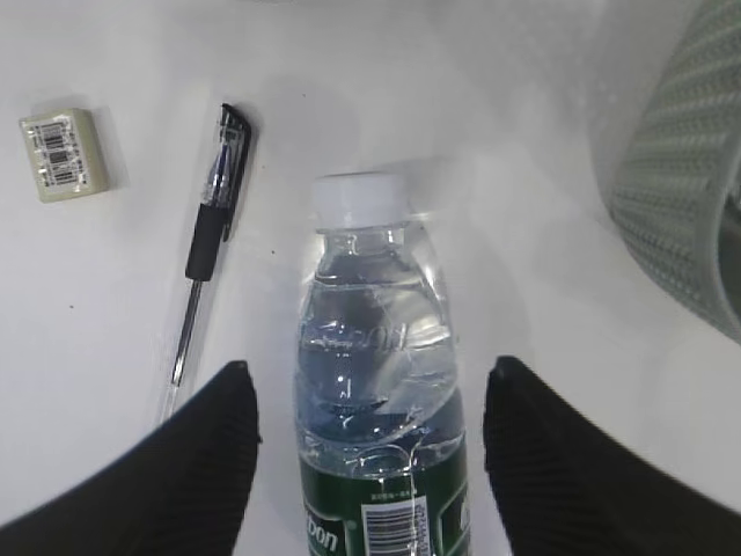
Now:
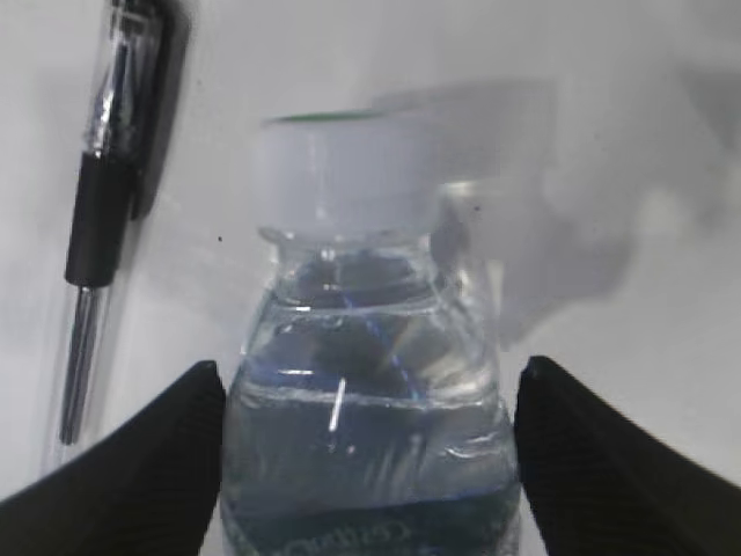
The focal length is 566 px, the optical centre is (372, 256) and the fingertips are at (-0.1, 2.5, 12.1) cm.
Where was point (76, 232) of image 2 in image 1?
[193, 248]
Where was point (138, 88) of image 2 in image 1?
[231, 168]
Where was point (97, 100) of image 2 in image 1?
[210, 174]
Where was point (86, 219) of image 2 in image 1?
[199, 241]
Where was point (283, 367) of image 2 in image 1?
[326, 322]
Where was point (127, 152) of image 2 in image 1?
[225, 202]
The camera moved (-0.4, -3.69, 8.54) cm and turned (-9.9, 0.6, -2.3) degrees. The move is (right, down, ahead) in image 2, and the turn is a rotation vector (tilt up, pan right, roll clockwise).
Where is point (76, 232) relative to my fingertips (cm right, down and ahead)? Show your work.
Match in image 1: (193, 248)
Lens distortion: small
With the camera's turn undone = (193, 248) rotated by (9.9, -0.6, 2.3) degrees = (185, 141)
Parallax in x = 185 - 76 = 109 px
Pixels from centre = 185 - 372 = -187 px
Depth = (focal length * move right - pixels from centre * move ahead) / parallax = (566 * (-0.4) - (-187) * 8.54) / 109 = (-226.4 - (-1596.98)) / 109 = 1370.58 / 109 = 12.6 cm
Right of the camera = (x - centre x) * depth / focal length = (76 - 372) * 12.6 / 566 = -6.6 cm
Down from the camera = (y - centre y) * depth / focal length = (232 - 256) * 12.6 / 566 = -0.5 cm
Offset = (right, down, depth) - fingertips = (-6.6, -0.5, 12.6) - (-0.1, 2.5, 12.1) = (-6.5, -3.0, 0.5) cm
Would closing now pinch that exact spot? no
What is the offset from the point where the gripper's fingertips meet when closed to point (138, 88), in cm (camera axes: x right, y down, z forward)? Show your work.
Match in image 1: (231, 168)
Lens distortion: small
With the camera's turn undone = (231, 168) rotated by (9.9, -0.6, 2.3) degrees = (224, 58)
Parallax in x = 224 - 138 = 86 px
Pixels from centre = 224 - 372 = -148 px
Depth = (focal length * move right - pixels from centre * move ahead) / parallax = (566 * (-0.4) - (-148) * 8.54) / 86 = (-226.4 - (-1263.92)) / 86 = 1037.52 / 86 = 12.1 cm
Right of the camera = (x - centre x) * depth / focal length = (138 - 372) * 12.1 / 566 = -5.0 cm
Down from the camera = (y - centre y) * depth / focal length = (88 - 256) * 12.1 / 566 = -3.6 cm
Offset = (right, down, depth) - fingertips = (-5.0, -3.6, 12.1) - (-0.1, 2.5, 12.1) = (-4.9, -6.1, 0.0) cm
Would closing now pinch that exact spot? no
